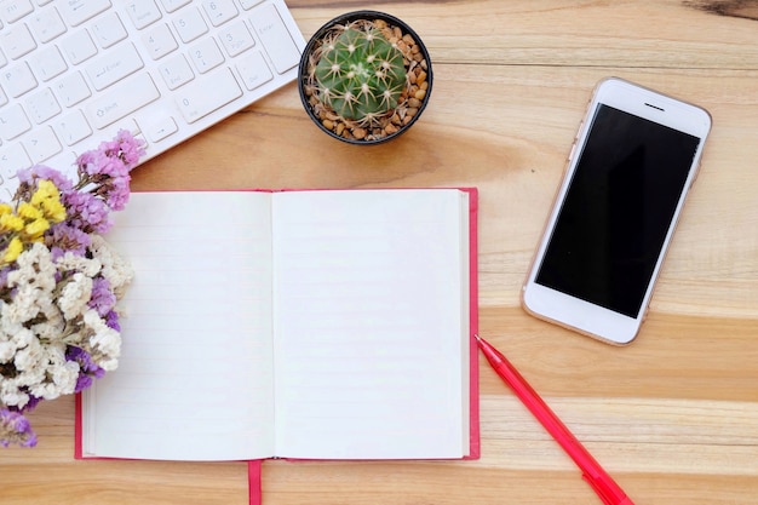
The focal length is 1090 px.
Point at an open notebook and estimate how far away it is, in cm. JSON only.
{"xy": [294, 327], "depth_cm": 59.8}
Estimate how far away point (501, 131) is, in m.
0.611
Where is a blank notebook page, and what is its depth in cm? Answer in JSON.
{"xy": [372, 325], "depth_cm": 59.9}
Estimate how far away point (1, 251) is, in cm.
52.2
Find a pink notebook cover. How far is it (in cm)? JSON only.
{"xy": [474, 359], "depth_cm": 60.4}
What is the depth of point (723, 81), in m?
0.606
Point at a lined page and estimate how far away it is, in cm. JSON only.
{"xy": [189, 333], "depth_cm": 59.7}
